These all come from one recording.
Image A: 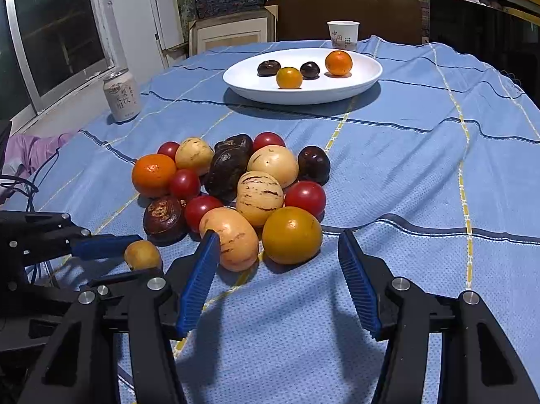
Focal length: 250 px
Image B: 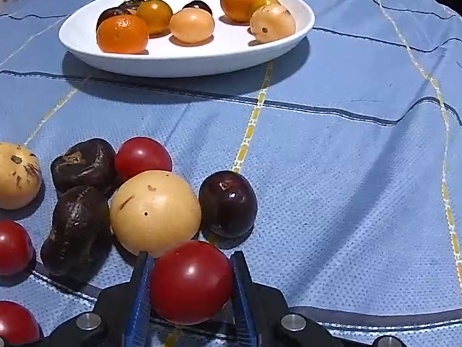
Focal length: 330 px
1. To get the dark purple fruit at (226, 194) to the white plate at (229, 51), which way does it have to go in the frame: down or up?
up
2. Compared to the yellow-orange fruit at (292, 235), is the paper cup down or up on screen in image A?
up
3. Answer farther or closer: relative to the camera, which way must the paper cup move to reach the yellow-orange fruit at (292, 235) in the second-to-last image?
closer
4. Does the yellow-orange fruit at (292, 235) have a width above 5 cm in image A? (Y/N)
N
